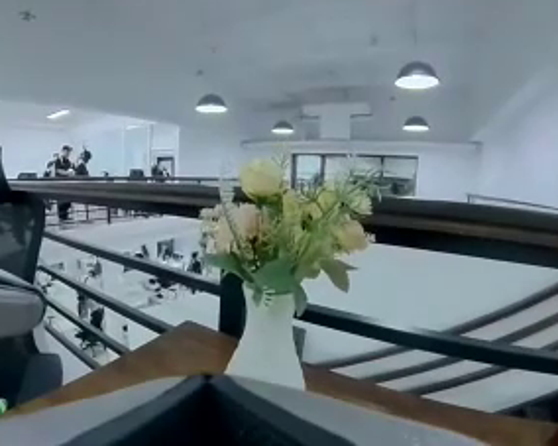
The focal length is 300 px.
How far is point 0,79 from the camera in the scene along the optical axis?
2.358m

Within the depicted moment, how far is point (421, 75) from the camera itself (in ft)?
10.354

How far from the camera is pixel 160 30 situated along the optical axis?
367.5 cm

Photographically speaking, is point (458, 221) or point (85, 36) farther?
point (85, 36)

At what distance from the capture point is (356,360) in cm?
191.6

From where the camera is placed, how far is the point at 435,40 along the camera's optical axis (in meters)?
3.462

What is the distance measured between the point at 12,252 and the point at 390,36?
4444 millimetres

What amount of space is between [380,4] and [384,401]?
13.041 feet

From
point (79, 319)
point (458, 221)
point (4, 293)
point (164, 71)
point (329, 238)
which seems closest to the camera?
point (4, 293)

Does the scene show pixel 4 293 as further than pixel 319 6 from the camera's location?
No

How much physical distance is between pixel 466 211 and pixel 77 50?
4348 mm

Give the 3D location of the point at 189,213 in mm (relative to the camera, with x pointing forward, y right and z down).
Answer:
(659, -201, -24)

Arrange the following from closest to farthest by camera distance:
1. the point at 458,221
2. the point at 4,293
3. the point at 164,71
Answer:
the point at 4,293 < the point at 458,221 < the point at 164,71

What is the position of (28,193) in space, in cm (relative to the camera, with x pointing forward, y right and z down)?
(63.9, -67.6, -9.1)

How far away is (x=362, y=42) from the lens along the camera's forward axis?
148.99 inches

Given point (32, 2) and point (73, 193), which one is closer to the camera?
point (73, 193)

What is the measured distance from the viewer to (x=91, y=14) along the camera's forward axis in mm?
2887

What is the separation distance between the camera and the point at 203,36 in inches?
151.87

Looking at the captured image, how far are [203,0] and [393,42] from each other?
8.082 feet

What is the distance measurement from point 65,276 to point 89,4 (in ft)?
12.351

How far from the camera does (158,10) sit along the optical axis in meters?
3.251

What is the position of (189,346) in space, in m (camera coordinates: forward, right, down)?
(0.495, -0.154, 0.224)

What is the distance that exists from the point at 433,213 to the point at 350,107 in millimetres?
5376
